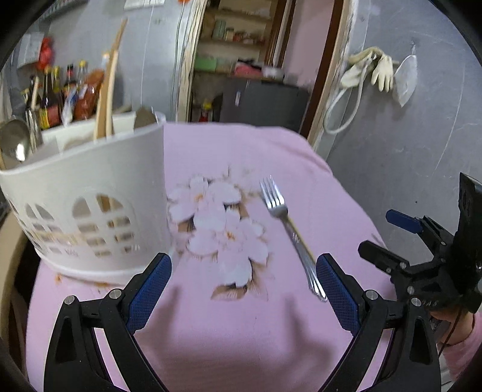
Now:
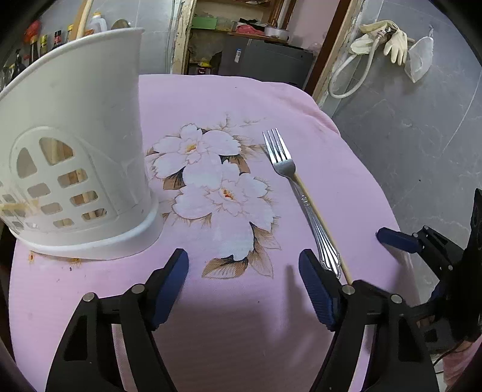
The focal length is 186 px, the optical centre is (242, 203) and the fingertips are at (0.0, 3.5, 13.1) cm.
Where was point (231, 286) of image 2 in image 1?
[234, 306]
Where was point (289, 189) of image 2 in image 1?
[282, 230]
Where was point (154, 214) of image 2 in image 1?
[173, 251]
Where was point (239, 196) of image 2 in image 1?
[240, 237]
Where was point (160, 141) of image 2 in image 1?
[173, 191]
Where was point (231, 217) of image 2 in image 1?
[233, 254]
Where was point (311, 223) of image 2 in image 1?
[301, 257]
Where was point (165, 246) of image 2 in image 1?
[181, 276]
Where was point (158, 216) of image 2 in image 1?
[175, 253]
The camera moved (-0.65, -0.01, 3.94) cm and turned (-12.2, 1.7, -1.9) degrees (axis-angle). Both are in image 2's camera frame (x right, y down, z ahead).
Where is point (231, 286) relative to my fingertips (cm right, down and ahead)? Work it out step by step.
In image 1: (234, 306)
Lens distortion: too large to triangulate
Estimated depth ≈ 11.8 cm
Right of the camera ≈ -0.7 cm
Down from the camera ≈ 5.7 cm
Offset = (right, down, depth) - fingertips = (-0.7, 5.7, 11.8) - (0.0, 3.5, 13.1) = (-0.7, 2.2, -1.3) cm
Between the fingers? no
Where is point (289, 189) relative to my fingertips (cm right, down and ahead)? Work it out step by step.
In image 1: (282, 230)
Lens distortion: small
Without the rotation = (282, 230) rotated by (12.2, -1.7, 1.9) degrees = (276, 191)
Shift in x = 276 - 289 = -13 px
Pixels from centre = 276 - 242 = 34 px
Depth = (focal length · move right - pixels from centre · move ahead) / shift = (186 · (-0.65) - 34 · 3.94) / (-13) = (-120.9 - 133.96) / (-13) = -254.86 / (-13) = 19.6 cm
Right of the camera = (x - centre x) · depth / focal length = (289 - 242) · 19.6 / 186 = 5.0 cm
Down from the camera = (y - centre y) · depth / focal length = (189 - 203) · 19.6 / 186 = -1.5 cm
Offset = (right, down, depth) - fingertips = (5.0, -1.5, 19.6) - (0.0, 3.5, 13.1) = (5.0, -5.0, 6.5) cm
Between the fingers? no
